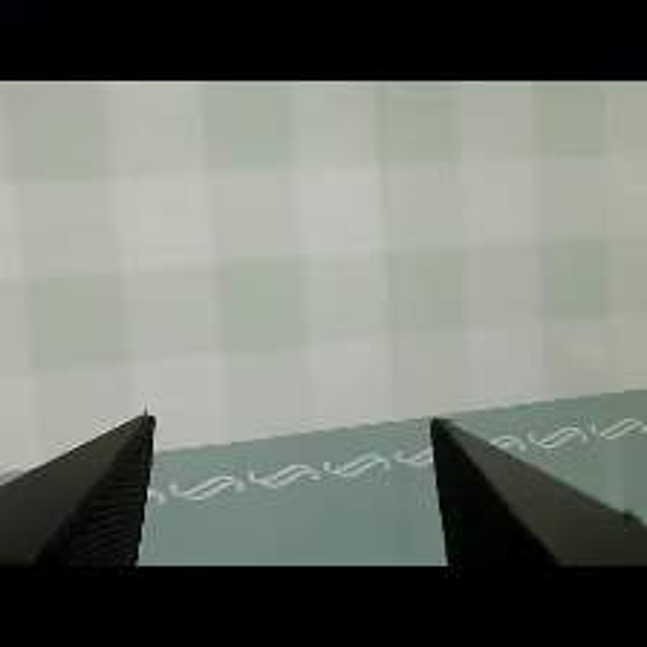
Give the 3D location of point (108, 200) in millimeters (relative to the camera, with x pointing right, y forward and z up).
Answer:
(-79, 283, 55)

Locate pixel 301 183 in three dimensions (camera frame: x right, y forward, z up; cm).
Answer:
(0.0, 30.0, 6.6)

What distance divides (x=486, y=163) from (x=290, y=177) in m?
0.092

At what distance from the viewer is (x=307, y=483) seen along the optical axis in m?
0.312

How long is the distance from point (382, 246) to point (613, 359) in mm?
134

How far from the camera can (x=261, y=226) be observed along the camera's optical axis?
29.9 cm

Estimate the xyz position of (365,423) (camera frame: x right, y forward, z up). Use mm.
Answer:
(29, 318, -40)

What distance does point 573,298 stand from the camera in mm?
337

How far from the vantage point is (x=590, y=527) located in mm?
81

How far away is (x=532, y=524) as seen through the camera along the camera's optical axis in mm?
81

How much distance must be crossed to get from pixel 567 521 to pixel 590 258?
0.928 feet

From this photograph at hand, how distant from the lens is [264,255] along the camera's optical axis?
30.0 centimetres

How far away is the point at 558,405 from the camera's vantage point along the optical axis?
0.341 meters

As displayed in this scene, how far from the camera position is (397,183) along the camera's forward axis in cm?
31.0

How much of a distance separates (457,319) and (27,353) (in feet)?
0.622

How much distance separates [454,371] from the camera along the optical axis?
1.069 feet

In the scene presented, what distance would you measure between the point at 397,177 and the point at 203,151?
0.282ft

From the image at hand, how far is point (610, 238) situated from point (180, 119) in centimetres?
21.1
